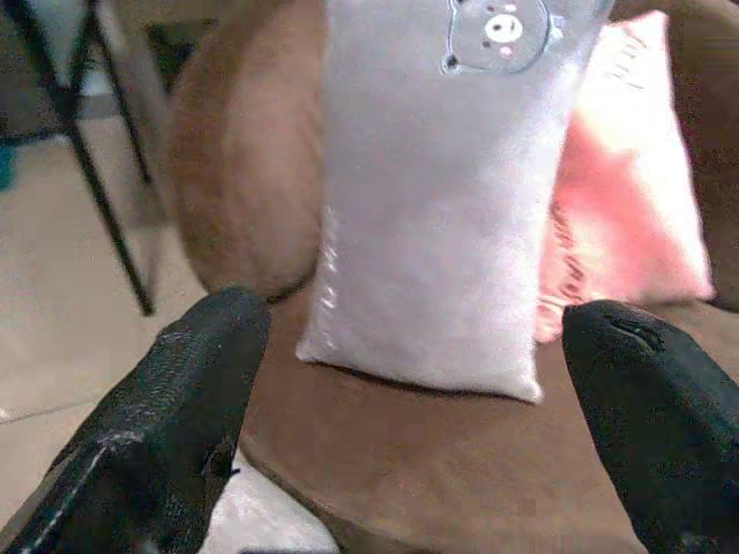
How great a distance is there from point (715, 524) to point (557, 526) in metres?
0.47

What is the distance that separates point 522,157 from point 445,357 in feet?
0.71

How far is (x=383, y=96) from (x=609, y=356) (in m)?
0.41

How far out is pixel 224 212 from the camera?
535 millimetres

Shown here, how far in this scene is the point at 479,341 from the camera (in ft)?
1.61

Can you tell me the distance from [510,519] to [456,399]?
125 mm

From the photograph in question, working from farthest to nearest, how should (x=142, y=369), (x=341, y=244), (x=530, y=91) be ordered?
1. (x=341, y=244)
2. (x=530, y=91)
3. (x=142, y=369)

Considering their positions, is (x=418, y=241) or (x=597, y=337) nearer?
(x=597, y=337)

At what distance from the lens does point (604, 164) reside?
1.842 feet

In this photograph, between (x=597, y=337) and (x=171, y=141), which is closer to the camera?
(x=597, y=337)

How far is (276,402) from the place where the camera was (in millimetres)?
535

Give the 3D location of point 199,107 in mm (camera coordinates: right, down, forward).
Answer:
(-197, -188, 518)

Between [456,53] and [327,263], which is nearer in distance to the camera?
[456,53]

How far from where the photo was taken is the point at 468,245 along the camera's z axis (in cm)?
46.4

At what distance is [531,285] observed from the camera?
481 mm

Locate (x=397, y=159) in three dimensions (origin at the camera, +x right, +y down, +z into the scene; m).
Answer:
(0.020, -0.115, 0.460)

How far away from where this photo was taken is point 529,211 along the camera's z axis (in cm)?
45.9

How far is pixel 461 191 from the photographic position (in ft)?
1.48

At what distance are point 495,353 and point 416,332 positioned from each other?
0.281 feet

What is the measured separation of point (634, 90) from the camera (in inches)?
22.47

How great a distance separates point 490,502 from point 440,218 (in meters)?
0.28

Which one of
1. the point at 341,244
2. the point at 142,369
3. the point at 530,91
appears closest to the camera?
the point at 142,369

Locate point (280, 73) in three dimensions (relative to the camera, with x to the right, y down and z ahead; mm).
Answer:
(-119, -250, 571)
